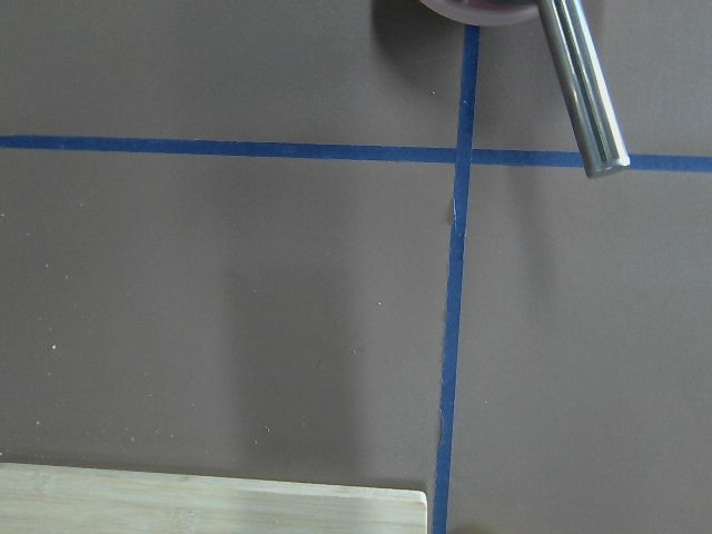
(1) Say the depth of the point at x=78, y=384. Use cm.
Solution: 39.0 centimeters
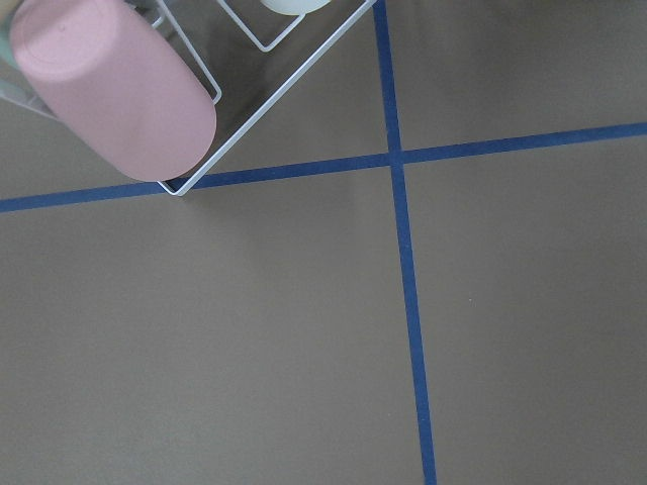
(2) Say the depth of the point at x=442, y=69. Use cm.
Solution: 35.7 centimeters
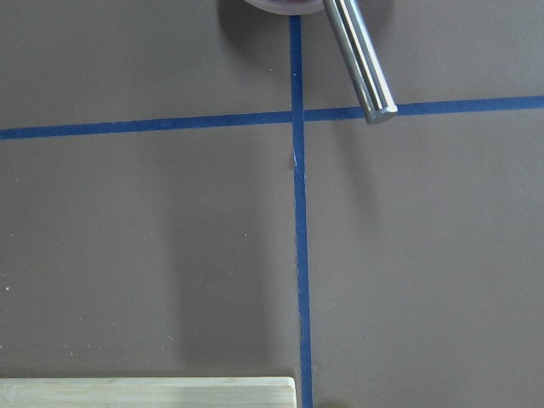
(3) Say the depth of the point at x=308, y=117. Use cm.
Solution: 34.6 centimeters
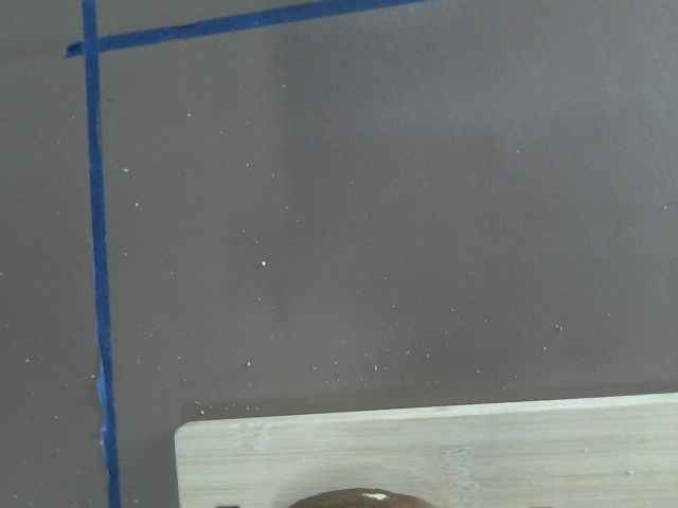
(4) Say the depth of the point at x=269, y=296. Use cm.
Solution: 30.2 centimeters
